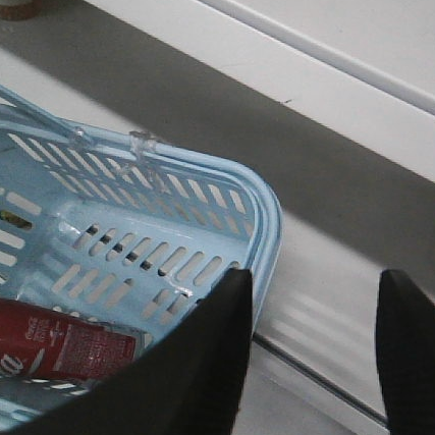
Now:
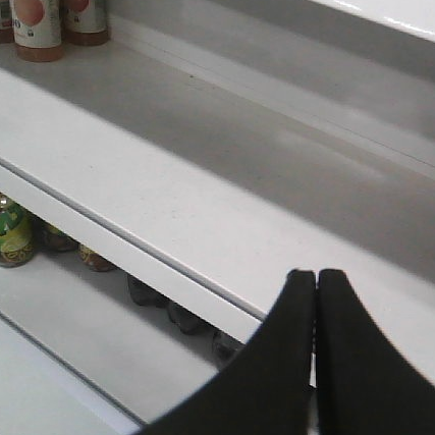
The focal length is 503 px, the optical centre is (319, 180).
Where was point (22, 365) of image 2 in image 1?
hidden
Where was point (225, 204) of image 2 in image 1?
hidden
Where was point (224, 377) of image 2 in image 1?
on the gripper
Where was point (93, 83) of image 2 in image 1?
[78, 51]
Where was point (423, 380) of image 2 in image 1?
on the gripper
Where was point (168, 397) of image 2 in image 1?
hidden
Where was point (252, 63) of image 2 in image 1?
hidden
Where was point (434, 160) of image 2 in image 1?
hidden
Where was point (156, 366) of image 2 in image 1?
hidden
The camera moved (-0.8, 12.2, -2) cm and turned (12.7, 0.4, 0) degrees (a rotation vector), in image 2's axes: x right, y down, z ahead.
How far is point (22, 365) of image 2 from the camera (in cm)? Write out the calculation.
Same point in image 1: hidden, so can't triangulate
Depth: about 67.8 cm
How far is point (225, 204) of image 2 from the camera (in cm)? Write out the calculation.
Same point in image 1: hidden, so can't triangulate
Depth: about 55.6 cm
